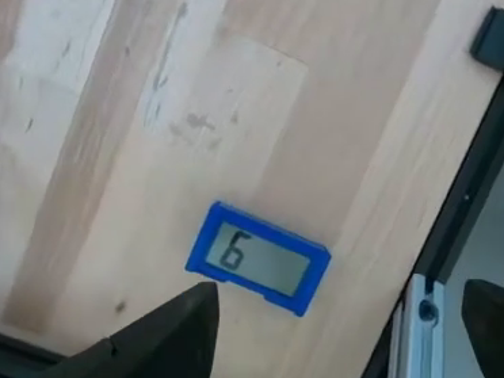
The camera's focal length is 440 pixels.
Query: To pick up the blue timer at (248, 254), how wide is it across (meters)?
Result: Probably around 0.033 meters.
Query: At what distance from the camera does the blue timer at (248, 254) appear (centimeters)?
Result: Roughly 21.2 centimeters.
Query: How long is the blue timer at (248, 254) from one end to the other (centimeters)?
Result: About 6.1 centimeters, I think.
